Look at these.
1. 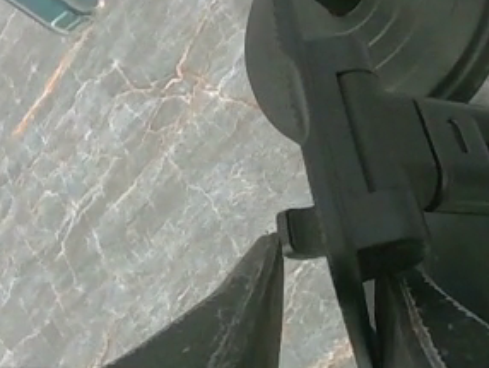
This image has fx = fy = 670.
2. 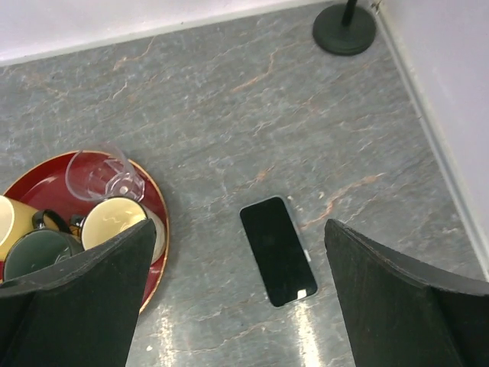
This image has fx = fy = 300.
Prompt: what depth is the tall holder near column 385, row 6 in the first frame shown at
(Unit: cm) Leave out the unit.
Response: 23.1

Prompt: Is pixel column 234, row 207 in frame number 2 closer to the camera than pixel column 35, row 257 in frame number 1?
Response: No.

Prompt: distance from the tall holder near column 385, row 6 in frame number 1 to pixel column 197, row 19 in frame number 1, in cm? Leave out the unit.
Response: 12.4

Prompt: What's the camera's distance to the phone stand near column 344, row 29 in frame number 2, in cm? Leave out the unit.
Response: 53.6

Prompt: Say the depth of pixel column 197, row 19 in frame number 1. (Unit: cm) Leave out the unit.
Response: 33.1

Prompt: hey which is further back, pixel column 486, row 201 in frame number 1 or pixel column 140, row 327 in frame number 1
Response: pixel column 140, row 327 in frame number 1

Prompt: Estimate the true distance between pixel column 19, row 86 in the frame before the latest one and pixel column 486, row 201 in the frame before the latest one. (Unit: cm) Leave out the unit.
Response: 35.7

